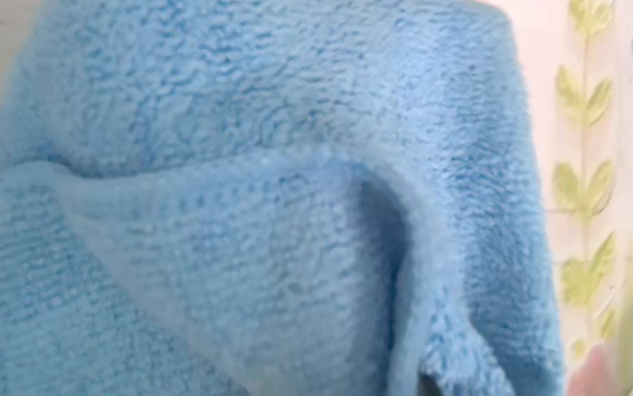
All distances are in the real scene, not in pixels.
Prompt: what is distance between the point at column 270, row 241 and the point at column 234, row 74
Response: About 2.6 cm.

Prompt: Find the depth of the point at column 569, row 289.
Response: About 25.9 cm.

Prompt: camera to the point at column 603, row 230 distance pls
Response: About 26.9 cm.

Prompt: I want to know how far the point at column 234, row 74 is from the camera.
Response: About 8.2 cm.

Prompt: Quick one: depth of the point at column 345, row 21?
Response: About 9.1 cm.

